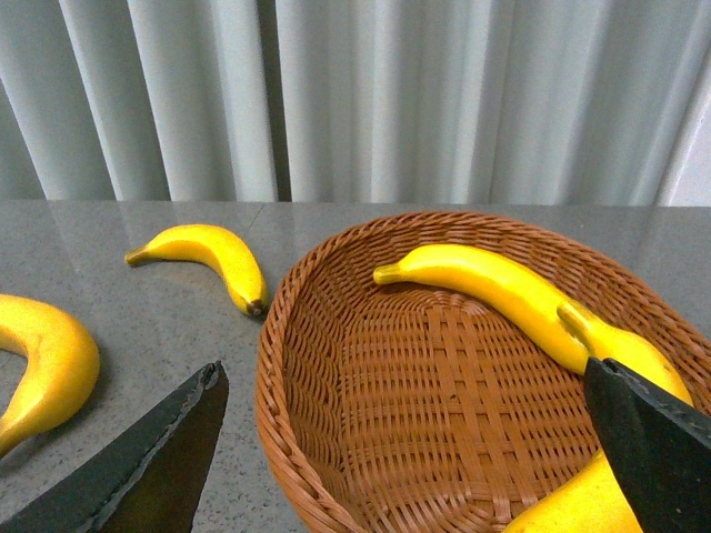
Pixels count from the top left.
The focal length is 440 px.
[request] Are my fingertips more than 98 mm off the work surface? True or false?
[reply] true
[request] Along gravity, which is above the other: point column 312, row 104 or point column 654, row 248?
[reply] Point column 312, row 104 is higher.
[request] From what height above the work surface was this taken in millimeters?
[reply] It's 226 mm up.
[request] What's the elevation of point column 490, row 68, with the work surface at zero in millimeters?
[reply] It's 173 mm up.
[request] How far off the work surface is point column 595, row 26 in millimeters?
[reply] It's 218 mm up.
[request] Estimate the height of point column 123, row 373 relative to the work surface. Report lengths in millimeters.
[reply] Its height is 0 mm.
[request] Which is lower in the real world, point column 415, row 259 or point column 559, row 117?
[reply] It's point column 415, row 259.
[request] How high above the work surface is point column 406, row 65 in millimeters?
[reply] Its height is 175 mm.
